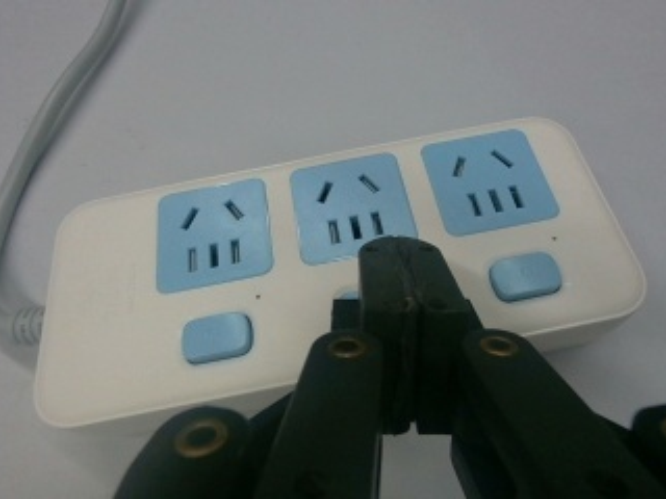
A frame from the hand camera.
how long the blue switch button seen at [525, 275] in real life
Roughly 1.8cm.
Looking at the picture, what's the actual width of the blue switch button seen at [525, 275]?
The blue switch button seen at [525, 275]: about 1.1cm.
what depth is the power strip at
Depth: 13.0cm.
